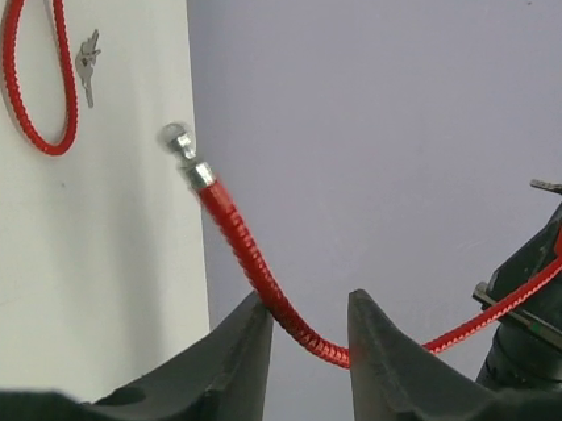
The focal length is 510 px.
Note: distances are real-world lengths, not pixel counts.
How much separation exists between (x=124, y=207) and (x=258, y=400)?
302 millimetres

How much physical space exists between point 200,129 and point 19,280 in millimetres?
384

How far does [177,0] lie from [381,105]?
248 mm

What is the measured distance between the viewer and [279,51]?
2.012 feet

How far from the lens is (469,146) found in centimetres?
58.7

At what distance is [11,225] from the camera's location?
26.5 centimetres

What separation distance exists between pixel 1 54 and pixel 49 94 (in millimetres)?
40

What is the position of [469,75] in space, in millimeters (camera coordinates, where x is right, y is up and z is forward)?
(218, 156, 584)

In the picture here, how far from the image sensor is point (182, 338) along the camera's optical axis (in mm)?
489

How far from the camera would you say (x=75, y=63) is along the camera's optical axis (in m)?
0.34

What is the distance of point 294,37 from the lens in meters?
0.61

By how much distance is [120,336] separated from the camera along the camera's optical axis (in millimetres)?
367

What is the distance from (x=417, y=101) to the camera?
59.4 cm

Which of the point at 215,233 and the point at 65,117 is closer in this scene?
the point at 65,117

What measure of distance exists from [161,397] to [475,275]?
573 millimetres

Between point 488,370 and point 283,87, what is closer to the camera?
point 488,370

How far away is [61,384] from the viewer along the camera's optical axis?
0.967 ft

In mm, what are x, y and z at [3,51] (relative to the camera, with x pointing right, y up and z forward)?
(-136, 78, 265)

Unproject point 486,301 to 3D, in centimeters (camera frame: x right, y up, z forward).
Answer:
(12.5, -5.5, 30.0)

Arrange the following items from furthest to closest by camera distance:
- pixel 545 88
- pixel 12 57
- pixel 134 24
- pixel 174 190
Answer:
1. pixel 545 88
2. pixel 174 190
3. pixel 134 24
4. pixel 12 57

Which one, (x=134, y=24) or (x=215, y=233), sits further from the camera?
(x=215, y=233)

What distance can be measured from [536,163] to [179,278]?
41.8 cm

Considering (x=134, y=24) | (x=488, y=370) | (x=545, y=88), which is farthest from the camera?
(x=545, y=88)
